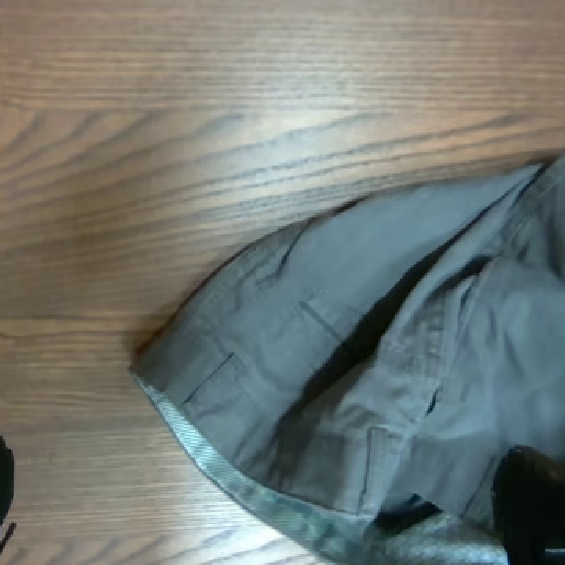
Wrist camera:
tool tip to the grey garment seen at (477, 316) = 263 millimetres
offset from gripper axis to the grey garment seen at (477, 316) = right: 138 millimetres, down: 86 millimetres
